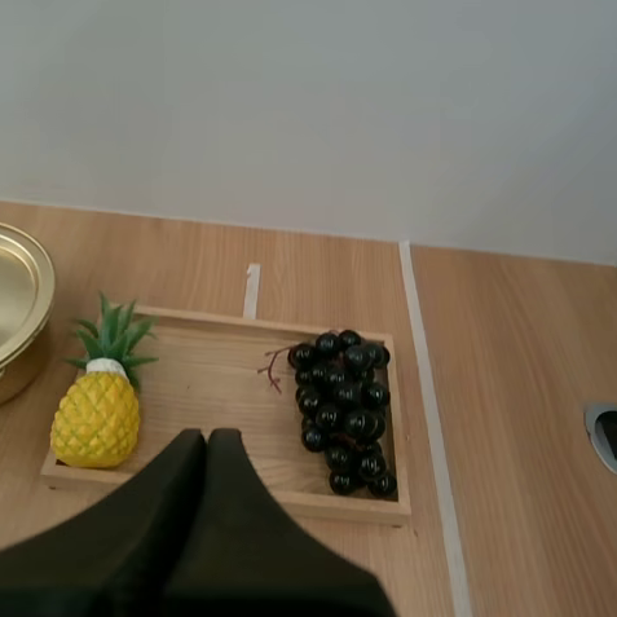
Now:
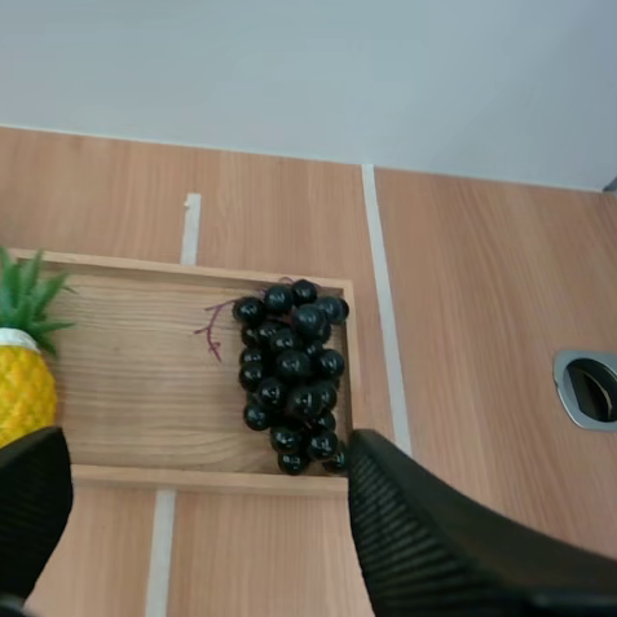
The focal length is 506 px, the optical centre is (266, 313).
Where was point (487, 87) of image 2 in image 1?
[504, 175]
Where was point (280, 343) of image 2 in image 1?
[333, 377]
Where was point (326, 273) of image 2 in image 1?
[369, 329]
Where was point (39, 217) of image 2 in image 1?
[126, 281]
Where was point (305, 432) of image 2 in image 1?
[357, 454]
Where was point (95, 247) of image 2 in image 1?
[171, 305]
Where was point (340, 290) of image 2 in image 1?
[382, 342]
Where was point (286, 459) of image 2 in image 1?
[337, 479]
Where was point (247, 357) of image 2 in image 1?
[302, 392]
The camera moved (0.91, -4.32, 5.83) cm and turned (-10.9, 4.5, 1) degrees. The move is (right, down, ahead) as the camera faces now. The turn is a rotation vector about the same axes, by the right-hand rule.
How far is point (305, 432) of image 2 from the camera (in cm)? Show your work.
Match in image 1: (357, 454)
Lens distortion: small
Corrected for the turn = (357, 454) rotated by (10.9, -4.5, -1) degrees = (316, 352)
Shift in y = 352 − 432 = -80 px
Pixels from centre = 352 − 313 = 39 px
Depth = (focal length × move down − pixels from centre × move ahead) ÷ shift = (506 × (-4.32) − 39 × 5.83) ÷ (-80) = (-2185.92 − 227.37) ÷ (-80) = -2413.29 ÷ (-80) = 30.2 cm
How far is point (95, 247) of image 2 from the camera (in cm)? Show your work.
Match in image 1: (171, 305)
Lens distortion: small
Corrected for the turn = (171, 305) rotated by (10.9, -4.5, -1) degrees = (126, 208)
Shift in y = 208 − 247 = -39 px
Pixels from centre = 208 − 313 = -105 px
Depth = (focal length × move down − pixels from centre × move ahead) ÷ shift = (506 × (-4.32) − (-105) × 5.83) ÷ (-39) = (-2185.92 − (-612.15)) ÷ (-39) = -1573.77 ÷ (-39) = 40.4 cm
